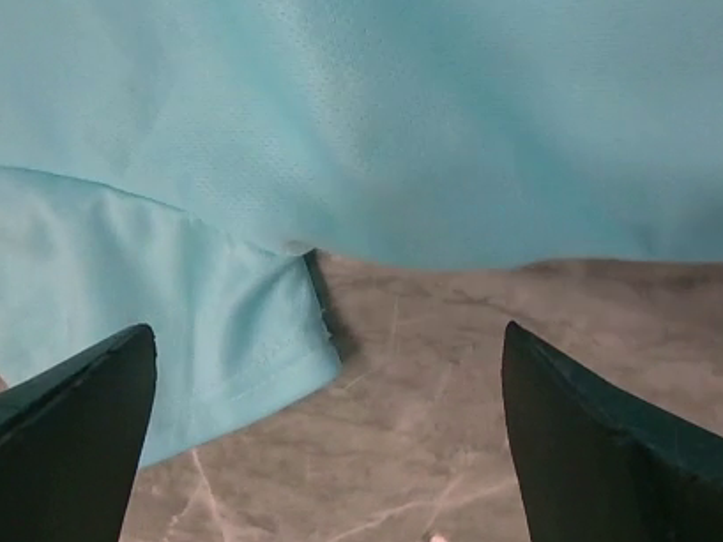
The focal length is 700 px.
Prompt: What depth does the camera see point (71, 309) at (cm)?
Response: approximately 23.9 centimetres

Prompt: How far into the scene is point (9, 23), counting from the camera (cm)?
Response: approximately 19.4 centimetres

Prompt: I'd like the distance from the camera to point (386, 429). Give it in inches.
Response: approximately 8.3 inches

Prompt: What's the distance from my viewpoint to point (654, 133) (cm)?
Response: approximately 14.5 centimetres

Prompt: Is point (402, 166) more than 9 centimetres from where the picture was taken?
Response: yes

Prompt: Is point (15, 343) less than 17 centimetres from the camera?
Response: no

